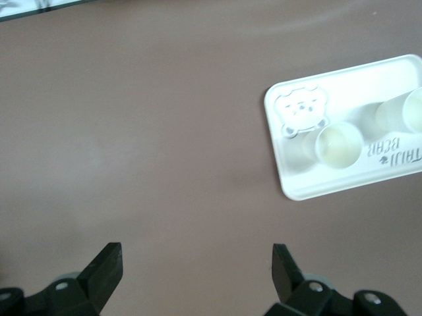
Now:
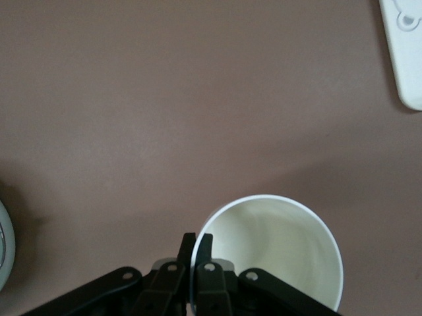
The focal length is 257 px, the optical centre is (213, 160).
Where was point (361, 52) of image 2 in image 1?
[255, 153]
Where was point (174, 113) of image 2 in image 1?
[107, 195]
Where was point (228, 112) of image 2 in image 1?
[150, 196]
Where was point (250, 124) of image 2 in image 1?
[167, 205]
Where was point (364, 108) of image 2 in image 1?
[256, 196]
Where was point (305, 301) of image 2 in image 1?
on the gripper
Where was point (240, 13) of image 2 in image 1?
[160, 119]
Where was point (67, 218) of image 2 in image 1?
[17, 277]
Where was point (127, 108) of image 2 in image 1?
[69, 190]
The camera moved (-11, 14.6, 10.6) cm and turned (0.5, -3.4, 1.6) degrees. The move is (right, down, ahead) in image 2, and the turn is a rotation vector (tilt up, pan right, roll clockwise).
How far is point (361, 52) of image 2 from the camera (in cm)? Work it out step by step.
Same point in image 1: (255, 153)
Lens distortion: small
Corrected for the turn = (255, 153) rotated by (-0.5, 3.4, -1.6) degrees = (271, 154)
Disparity in y = 154 − 52 = 102 px
Pixels from centre = 154 − 160 = -6 px
Depth = (focal length × move down − pixels from centre × move ahead) ÷ disparity = (257 × 14.6 − (-6) × 10.6) ÷ 102 = (3752.2 − (-63.6)) ÷ 102 = 3815.8 ÷ 102 = 37.4 cm
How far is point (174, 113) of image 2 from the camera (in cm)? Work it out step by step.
Same point in image 1: (107, 195)
Lens distortion: small
Corrected for the turn = (107, 195) rotated by (-0.5, 3.4, -1.6) degrees = (125, 199)
Disparity in y = 199 − 113 = 86 px
Pixels from centre = 199 − 160 = 39 px
Depth = (focal length × move down − pixels from centre × move ahead) ÷ disparity = (257 × 14.6 − 39 × 10.6) ÷ 86 = (3752.2 − 413.4) ÷ 86 = 3338.8 ÷ 86 = 38.8 cm
